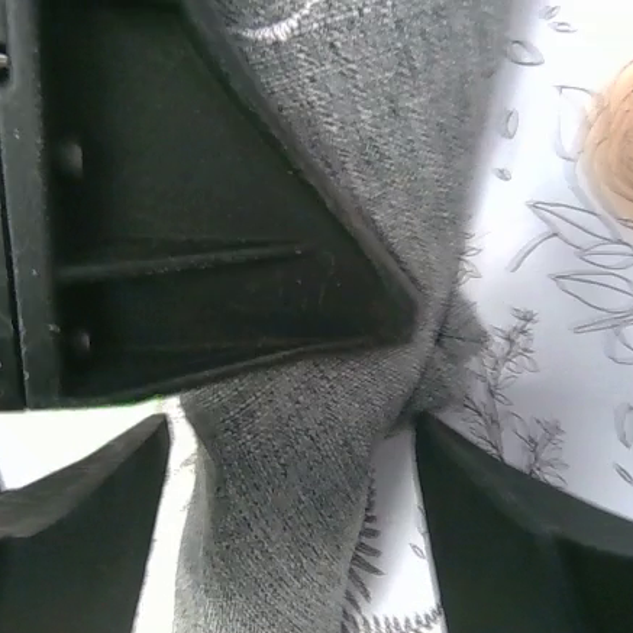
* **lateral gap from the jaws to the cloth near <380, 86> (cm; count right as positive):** +1.7
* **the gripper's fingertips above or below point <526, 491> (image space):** above
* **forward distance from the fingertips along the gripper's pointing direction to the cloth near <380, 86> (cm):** 2.6
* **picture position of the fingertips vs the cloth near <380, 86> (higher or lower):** lower
